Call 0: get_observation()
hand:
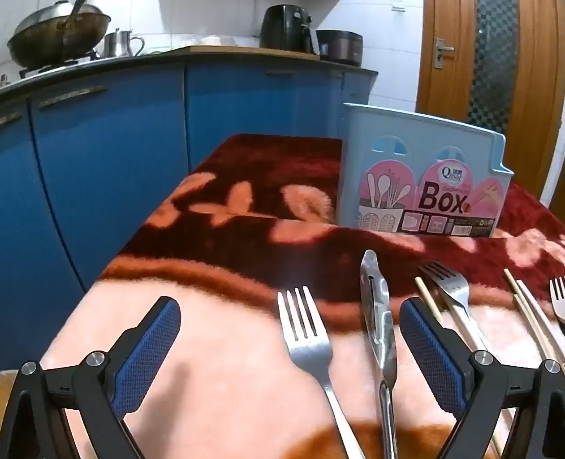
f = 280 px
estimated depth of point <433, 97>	1.237 metres
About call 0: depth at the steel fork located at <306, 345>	0.144 metres
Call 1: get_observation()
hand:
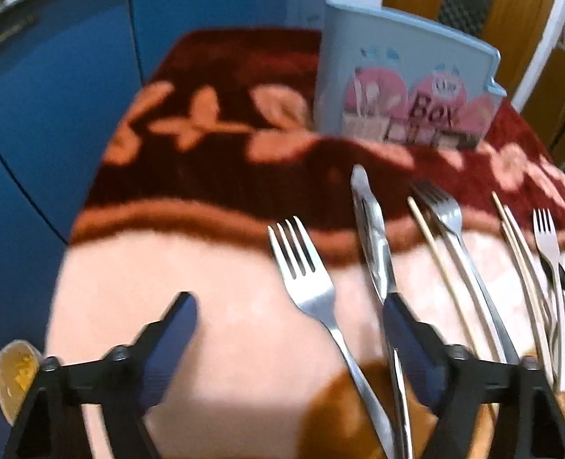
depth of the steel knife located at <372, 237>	0.159 metres
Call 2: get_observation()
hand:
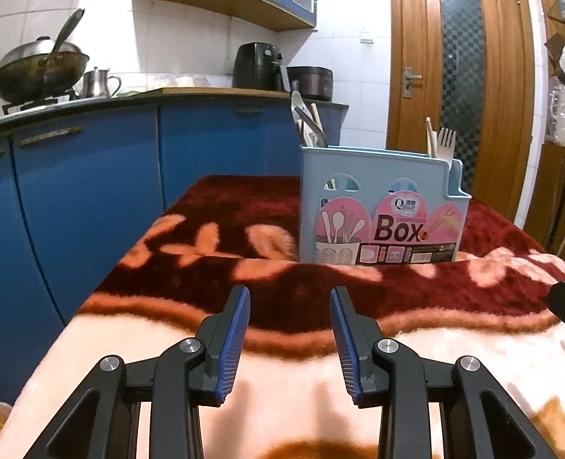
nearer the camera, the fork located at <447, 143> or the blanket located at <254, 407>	the blanket
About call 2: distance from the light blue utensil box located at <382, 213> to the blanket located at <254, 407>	0.197 metres
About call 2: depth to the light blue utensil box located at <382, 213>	0.248 metres
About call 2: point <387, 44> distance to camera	1.249 metres
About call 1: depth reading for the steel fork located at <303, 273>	0.150 metres
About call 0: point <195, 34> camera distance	0.970 metres
